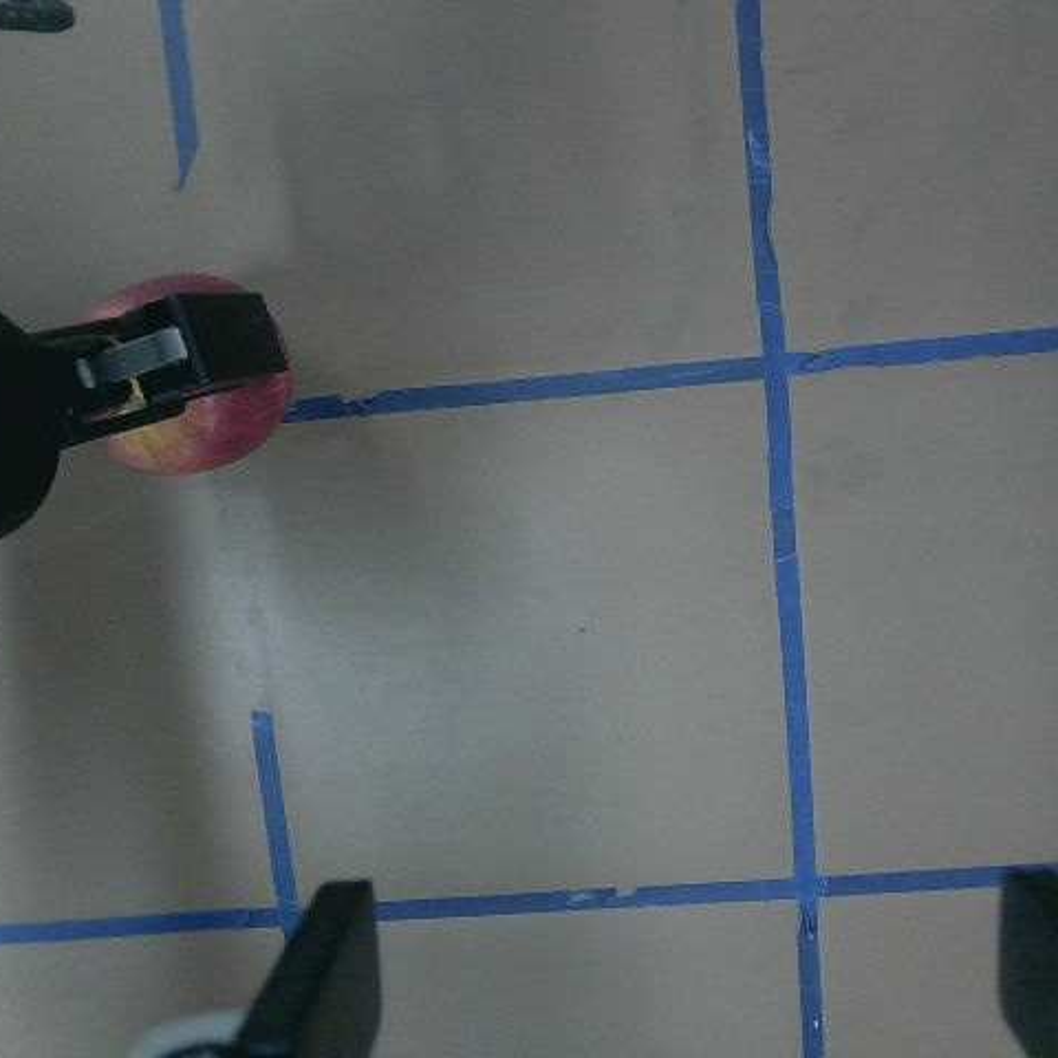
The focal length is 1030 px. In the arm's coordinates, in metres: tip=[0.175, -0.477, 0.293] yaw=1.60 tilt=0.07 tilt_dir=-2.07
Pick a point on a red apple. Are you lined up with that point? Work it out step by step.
Red apple: pixel (221, 428)
Going straight down, the gripper lands at: (674, 604)
Error right in the image ≈ -0.172 m
Error up in the image ≈ 0.080 m
Image right, in the arm's axes = (cos(yaw), sin(yaw)) = (cos(1.60), sin(1.60)) = (-0.029, 1.000)
Image up, in the arm's axes = (-sin(yaw), cos(yaw)) = (-1.000, -0.029)
Move = error right · image right + error up · image up = -0.172 · (-0.029, 1.000) + 0.080 · (-1.000, -0.029) = (-0.075, -0.174) m
New position = tip + move = (0.175, -0.477) + (-0.075, -0.174) = (0.100, -0.651) m
Length of the move = √((-0.075)² + (-0.174)²) = 0.189 m
Lined up (within 0.02 m)? 0.189 ≥ 0.02, so no
